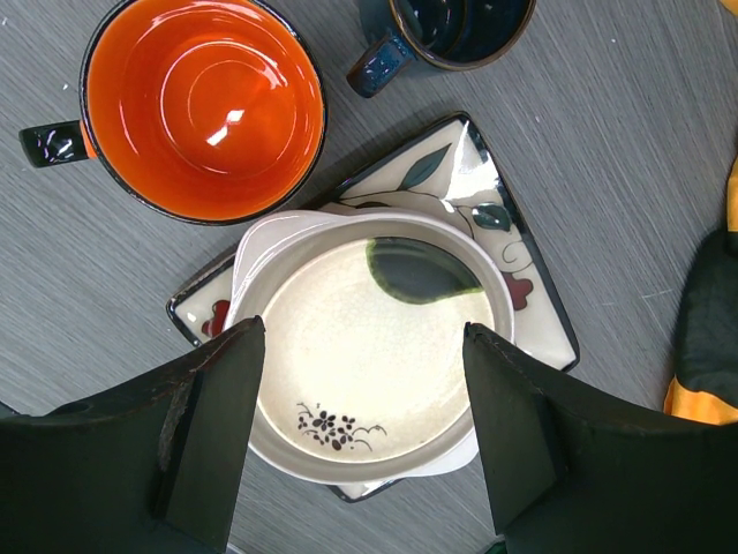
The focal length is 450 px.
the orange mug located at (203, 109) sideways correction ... left 8.6 cm
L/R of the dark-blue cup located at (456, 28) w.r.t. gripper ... right
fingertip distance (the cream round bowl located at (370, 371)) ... 14.5 cm
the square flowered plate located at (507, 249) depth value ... 29.2 cm
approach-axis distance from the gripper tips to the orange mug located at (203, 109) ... 13.7 cm
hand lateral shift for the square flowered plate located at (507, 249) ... right 9.1 cm
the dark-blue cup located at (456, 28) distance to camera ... 24.0 cm
